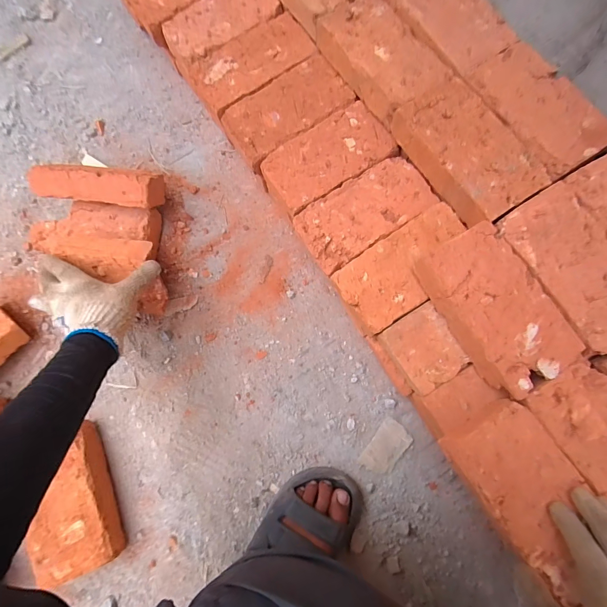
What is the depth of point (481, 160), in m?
0.441
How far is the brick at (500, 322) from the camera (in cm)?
43.2
